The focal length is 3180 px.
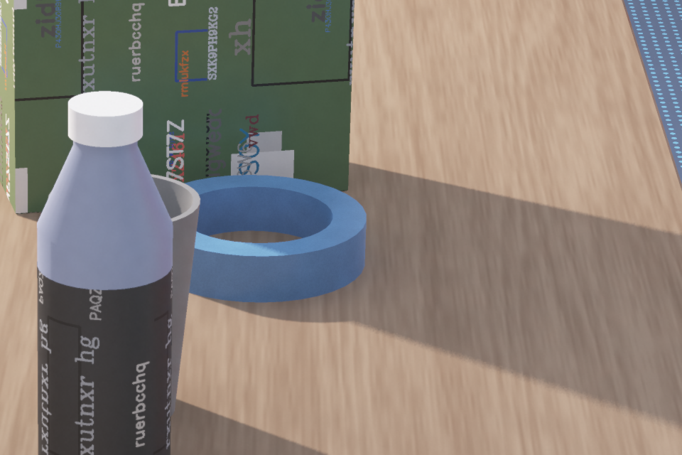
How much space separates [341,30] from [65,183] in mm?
385

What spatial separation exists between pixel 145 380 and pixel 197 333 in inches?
7.75

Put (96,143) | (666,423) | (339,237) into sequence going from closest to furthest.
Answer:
(96,143) → (666,423) → (339,237)

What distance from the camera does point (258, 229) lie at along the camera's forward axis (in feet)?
5.30

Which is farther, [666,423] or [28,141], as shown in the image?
[28,141]

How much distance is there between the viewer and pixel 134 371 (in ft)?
4.24

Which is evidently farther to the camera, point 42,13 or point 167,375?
point 42,13

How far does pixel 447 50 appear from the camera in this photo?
6.211ft

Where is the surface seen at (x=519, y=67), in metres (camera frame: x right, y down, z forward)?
(0.105, -0.094, 1.867)

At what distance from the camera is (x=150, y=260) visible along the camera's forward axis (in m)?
1.28

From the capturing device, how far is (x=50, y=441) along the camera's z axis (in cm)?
131.0

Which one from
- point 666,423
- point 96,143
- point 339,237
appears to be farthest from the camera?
point 339,237

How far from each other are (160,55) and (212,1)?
0.123 ft

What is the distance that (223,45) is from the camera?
63.85 inches

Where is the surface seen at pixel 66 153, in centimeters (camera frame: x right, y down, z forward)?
(-14.0, -3.7, 162.0)

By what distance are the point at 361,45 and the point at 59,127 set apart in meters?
0.33

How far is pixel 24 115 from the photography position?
160.7 cm

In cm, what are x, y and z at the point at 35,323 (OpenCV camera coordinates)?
(-14.4, 4.5, 149.8)

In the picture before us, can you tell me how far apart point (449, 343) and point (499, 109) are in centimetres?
33.1

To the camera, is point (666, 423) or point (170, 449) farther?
point (666, 423)

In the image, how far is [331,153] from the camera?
5.447 feet

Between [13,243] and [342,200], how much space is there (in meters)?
0.17

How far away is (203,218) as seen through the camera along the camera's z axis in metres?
1.60
